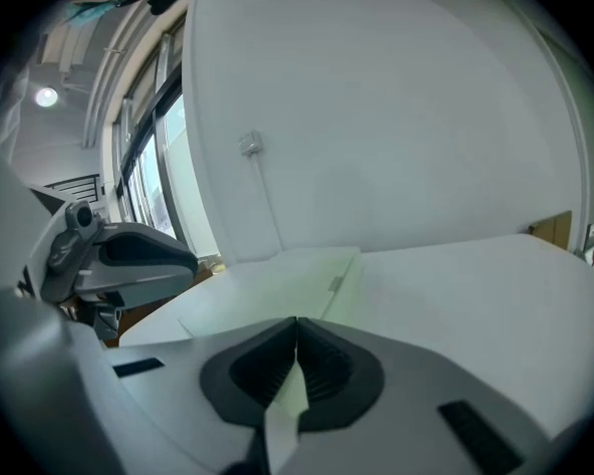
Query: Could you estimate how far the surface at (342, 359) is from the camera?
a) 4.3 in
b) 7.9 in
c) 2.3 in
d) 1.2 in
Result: c
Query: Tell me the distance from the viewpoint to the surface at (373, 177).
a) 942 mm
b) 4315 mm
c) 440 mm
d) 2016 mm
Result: c
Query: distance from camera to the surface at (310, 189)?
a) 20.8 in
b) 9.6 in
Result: a
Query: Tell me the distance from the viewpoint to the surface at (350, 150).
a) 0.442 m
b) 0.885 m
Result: a
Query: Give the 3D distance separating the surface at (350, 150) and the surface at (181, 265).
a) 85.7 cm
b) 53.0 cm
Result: b
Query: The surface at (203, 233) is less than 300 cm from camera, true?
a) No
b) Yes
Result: b
